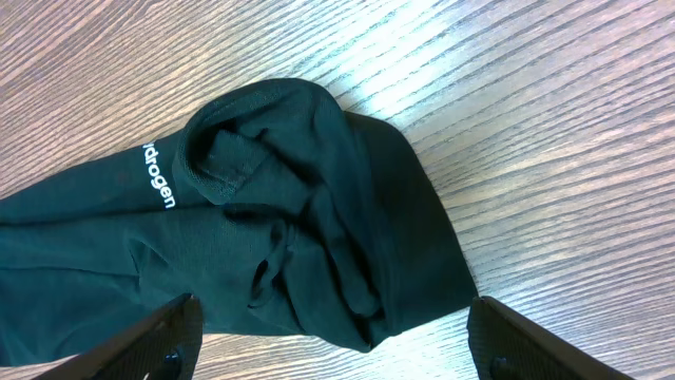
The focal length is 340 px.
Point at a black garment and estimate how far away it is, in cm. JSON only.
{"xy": [270, 212], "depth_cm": 23.6}
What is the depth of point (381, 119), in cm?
22.9
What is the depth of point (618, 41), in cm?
19.5
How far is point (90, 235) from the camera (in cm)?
27.0
